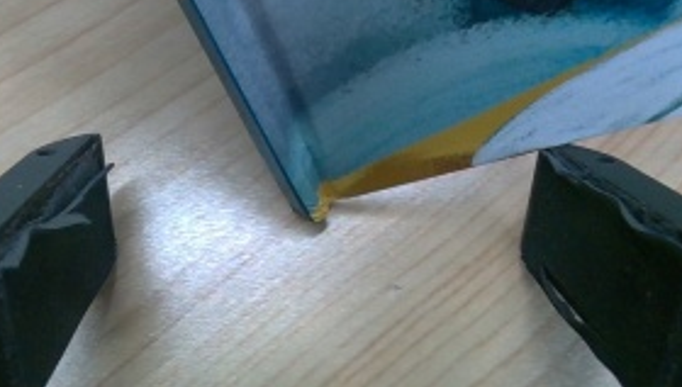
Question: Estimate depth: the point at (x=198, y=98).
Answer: approximately 4.4 inches

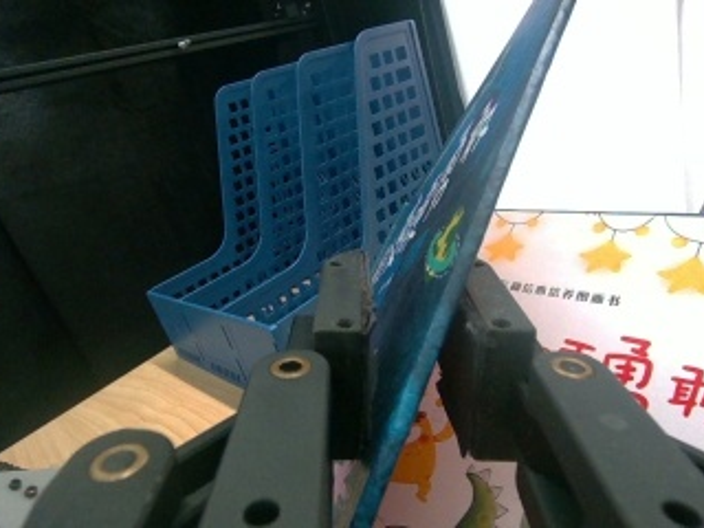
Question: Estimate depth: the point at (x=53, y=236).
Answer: approximately 45.1 inches

